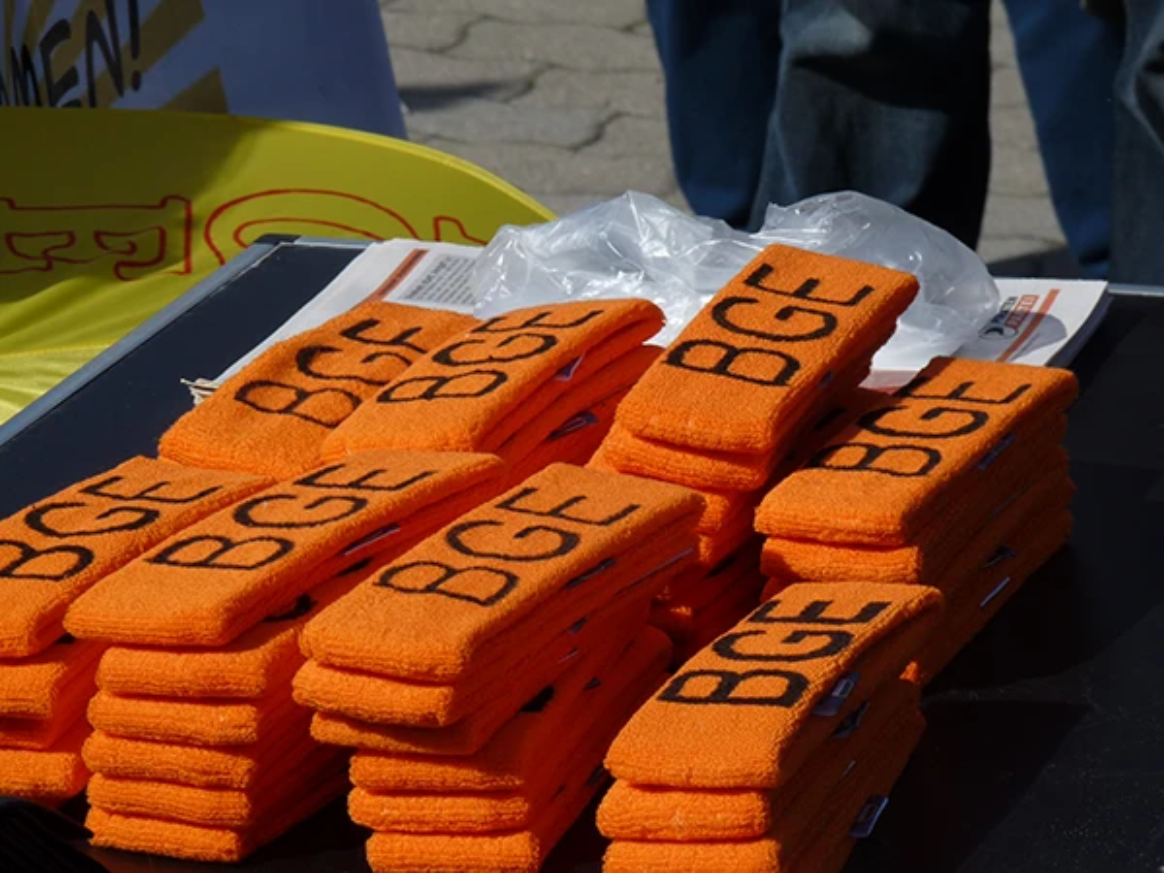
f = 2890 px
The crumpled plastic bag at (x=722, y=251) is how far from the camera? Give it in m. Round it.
Approximately 1.64 m.

